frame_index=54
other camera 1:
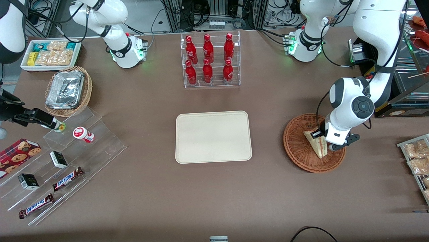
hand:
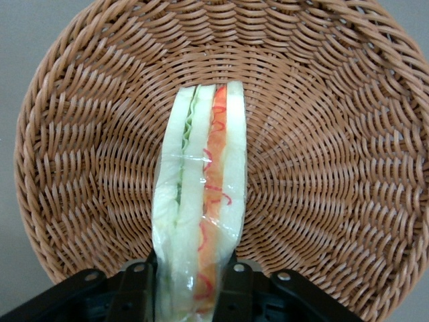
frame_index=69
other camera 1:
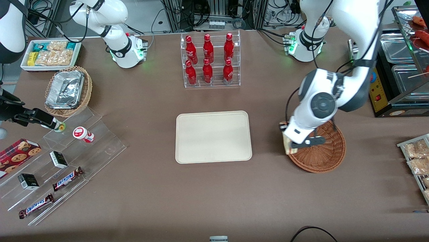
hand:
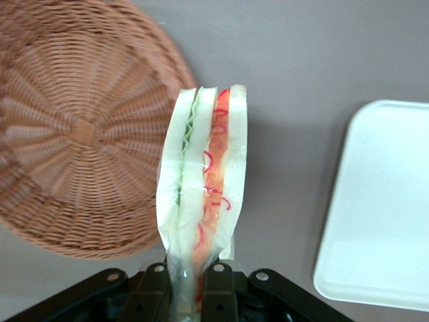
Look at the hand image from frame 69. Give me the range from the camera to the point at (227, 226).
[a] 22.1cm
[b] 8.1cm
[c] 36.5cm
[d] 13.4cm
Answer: d
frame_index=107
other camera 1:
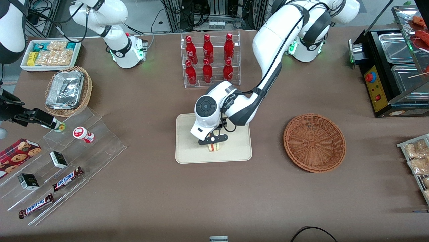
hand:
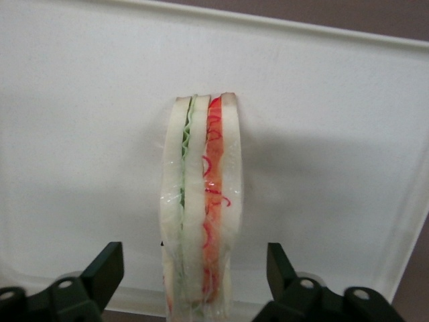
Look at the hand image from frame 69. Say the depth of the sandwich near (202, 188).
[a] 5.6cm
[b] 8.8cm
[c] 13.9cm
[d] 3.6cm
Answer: c
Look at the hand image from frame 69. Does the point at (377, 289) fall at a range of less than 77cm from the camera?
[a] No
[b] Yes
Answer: b
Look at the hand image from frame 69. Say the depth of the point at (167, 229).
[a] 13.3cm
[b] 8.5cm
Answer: a
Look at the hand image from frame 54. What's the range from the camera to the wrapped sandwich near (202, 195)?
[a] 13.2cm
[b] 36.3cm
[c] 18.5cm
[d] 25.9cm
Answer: a
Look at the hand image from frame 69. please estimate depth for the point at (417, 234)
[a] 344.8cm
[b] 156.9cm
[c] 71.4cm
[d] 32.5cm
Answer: d
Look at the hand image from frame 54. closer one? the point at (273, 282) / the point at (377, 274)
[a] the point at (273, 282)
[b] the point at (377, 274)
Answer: a
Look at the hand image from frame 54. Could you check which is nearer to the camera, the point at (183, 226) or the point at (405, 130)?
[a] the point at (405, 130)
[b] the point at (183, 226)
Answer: b
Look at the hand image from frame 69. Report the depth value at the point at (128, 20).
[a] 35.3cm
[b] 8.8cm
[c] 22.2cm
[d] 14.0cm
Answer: c
